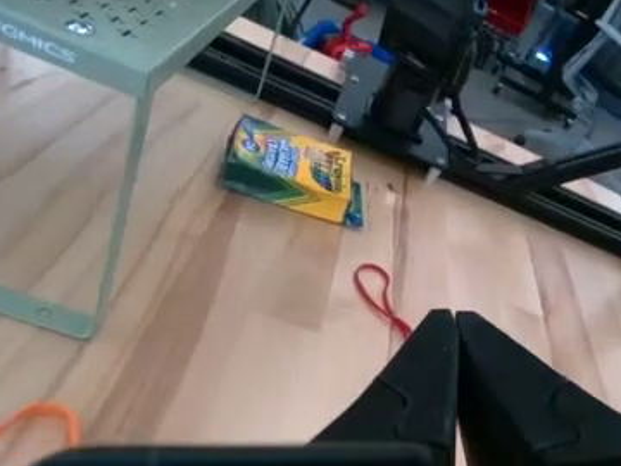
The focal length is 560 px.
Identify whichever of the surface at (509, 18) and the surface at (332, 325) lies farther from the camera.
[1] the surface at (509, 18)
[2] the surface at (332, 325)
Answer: 1
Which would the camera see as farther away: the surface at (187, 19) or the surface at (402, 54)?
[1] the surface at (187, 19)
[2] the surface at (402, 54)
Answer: 2
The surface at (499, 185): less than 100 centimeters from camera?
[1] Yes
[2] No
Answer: 1
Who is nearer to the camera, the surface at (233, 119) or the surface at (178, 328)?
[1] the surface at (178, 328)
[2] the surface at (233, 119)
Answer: 1
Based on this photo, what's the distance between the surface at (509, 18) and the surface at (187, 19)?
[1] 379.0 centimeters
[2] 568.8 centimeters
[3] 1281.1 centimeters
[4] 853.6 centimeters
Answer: 1
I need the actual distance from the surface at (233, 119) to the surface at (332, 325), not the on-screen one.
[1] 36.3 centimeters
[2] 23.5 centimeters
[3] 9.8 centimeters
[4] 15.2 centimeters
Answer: 2
